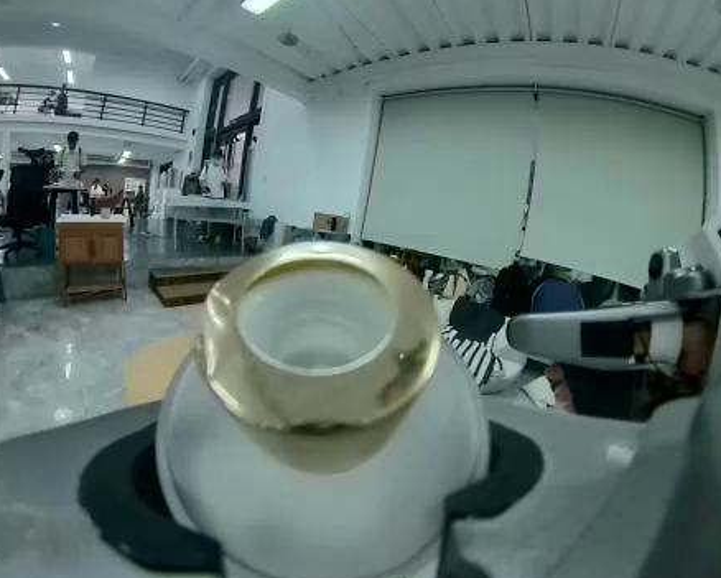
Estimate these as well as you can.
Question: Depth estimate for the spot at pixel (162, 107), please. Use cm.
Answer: 452.7 cm

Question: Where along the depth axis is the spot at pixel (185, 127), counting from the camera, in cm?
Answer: 517.8 cm

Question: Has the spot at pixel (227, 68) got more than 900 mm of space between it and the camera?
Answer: yep

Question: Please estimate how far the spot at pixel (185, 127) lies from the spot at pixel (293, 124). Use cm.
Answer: 517.2 cm

